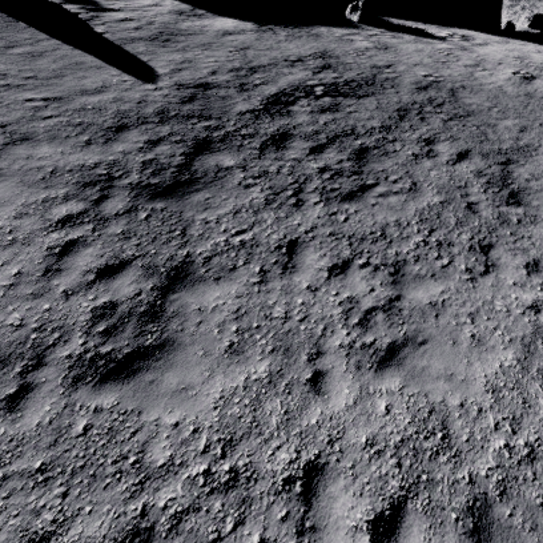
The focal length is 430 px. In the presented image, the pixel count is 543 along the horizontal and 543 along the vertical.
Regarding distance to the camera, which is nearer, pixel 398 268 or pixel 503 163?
pixel 398 268

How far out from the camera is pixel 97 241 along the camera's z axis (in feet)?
27.9

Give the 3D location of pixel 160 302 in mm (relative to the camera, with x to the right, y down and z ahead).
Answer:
(-1829, 473, 7635)

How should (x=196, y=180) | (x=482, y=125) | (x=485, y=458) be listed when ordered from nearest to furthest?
(x=485, y=458), (x=196, y=180), (x=482, y=125)

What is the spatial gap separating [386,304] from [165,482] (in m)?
4.30

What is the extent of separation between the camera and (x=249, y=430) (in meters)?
6.26

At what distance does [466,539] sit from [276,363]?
10.8 feet

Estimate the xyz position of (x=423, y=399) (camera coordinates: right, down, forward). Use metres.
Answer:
(2.32, 1.91, 6.50)

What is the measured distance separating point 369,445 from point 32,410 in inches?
179

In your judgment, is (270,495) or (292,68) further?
(292,68)

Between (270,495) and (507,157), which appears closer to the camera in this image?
(270,495)

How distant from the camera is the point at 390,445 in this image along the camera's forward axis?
6088 millimetres

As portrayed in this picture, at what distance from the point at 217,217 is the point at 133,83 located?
20.9 ft

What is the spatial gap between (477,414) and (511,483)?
3.05 ft

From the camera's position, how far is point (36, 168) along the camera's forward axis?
9.80 meters

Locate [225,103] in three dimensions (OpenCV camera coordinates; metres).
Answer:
(-1.32, -4.95, 12.17)

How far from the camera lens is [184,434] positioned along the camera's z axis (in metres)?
6.23

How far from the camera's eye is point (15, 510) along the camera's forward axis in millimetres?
5708

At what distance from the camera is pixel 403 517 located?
18.1 feet

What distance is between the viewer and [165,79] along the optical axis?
12.8 metres

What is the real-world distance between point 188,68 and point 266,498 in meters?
12.4

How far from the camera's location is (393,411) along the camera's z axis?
6389 mm

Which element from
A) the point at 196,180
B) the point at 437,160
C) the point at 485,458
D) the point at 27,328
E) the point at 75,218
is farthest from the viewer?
the point at 437,160
